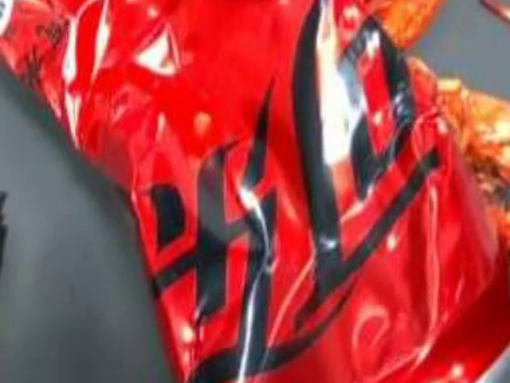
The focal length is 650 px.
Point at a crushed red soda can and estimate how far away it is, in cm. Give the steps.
Position in the image: (326, 262)
Edges: (113, 178), (382, 31)
Size in pixels = √((382 − 113)² + (178 − 31)²) = 307 px
Actual size ≈ 5.2 cm
Depth = focal length × actual size / size in pixels = 650 × 5.2 / 307 = 11.0 cm
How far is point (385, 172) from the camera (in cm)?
10.1
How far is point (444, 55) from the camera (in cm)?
21.9
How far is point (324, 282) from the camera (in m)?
0.10
